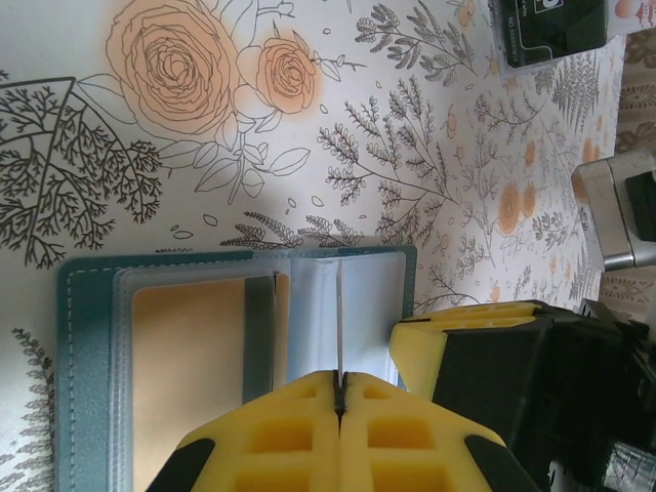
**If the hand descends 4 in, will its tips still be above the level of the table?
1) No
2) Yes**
1

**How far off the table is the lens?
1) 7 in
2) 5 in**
2

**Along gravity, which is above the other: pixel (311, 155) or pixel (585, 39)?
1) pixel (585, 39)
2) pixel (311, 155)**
1

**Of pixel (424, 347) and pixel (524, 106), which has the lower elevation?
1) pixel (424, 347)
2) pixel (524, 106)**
2

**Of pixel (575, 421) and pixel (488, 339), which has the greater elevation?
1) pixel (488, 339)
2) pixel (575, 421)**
2

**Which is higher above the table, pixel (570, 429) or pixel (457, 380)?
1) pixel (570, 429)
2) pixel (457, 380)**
1

